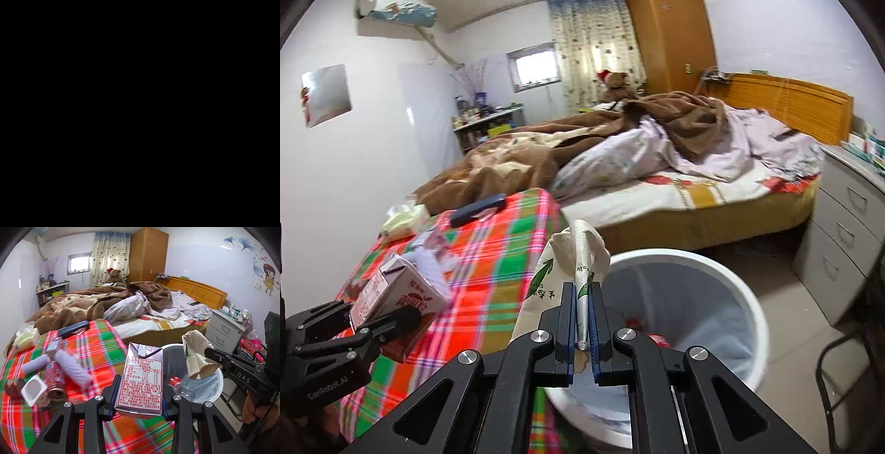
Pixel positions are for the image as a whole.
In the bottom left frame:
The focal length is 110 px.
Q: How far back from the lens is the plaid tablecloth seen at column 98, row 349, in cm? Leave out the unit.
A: 32.2
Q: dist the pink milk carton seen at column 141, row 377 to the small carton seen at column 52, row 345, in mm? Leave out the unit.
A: 284
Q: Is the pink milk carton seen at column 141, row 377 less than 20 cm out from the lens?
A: Yes
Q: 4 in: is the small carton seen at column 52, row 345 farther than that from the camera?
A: Yes
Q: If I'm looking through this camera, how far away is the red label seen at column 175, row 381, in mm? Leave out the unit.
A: 354
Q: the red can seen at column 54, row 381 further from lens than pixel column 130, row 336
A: No
